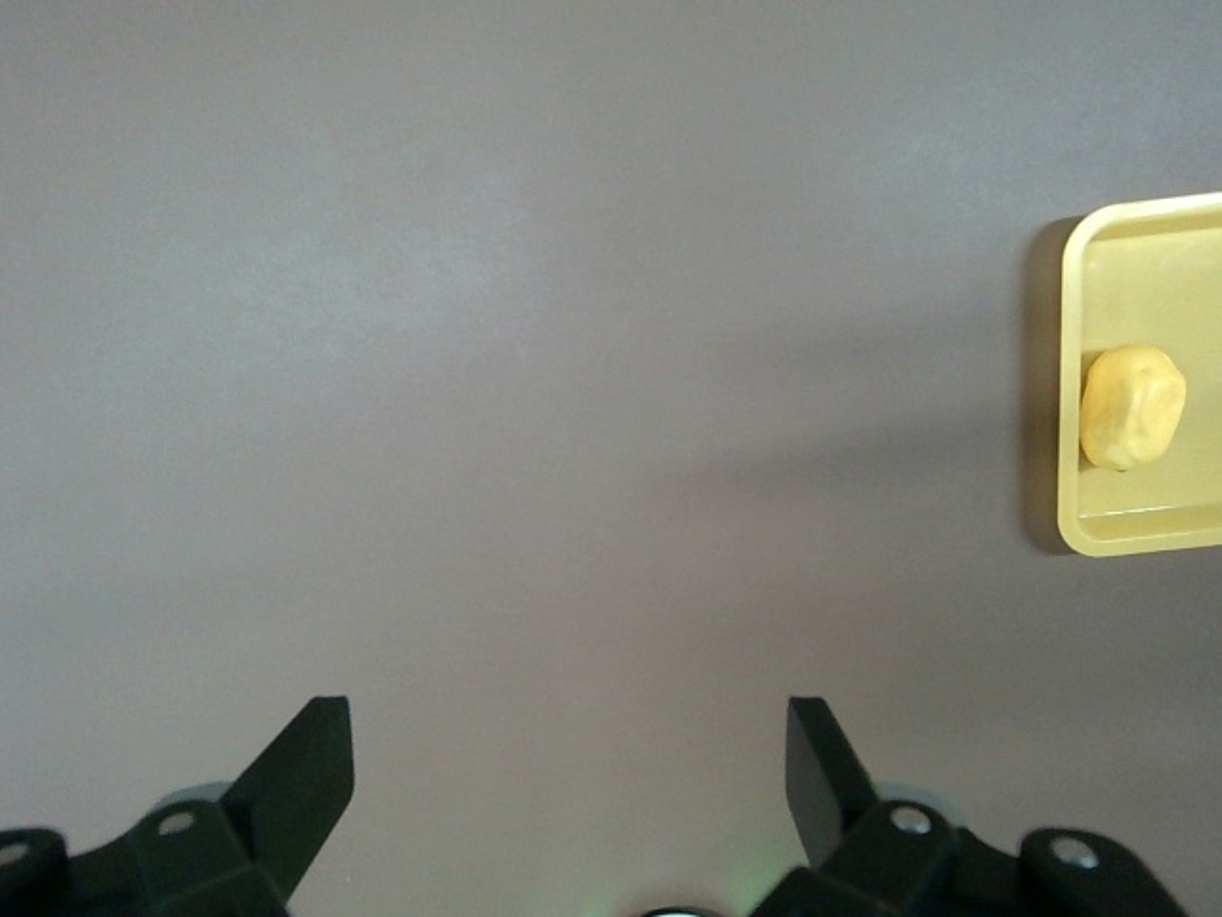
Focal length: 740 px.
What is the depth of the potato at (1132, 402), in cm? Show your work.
Physical size ≈ 9.1 cm
Opposite edges: (1123, 470), (1141, 347)
Size in the image = sqrt((1141 - 1123)^2 + (470 - 347)^2) = 124 px
Depth = focal length * physical size / size in the image = 740 * 9.1 / 124 = 54.3 cm
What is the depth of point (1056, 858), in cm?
9.4
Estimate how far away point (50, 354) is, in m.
0.559
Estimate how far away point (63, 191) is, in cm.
53.4
